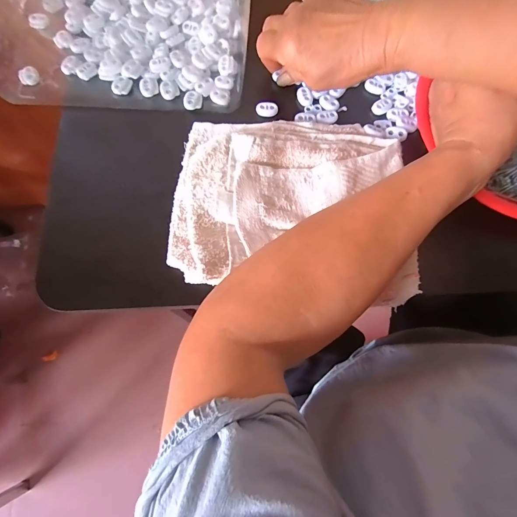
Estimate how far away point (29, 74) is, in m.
0.336
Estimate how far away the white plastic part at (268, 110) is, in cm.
33.4
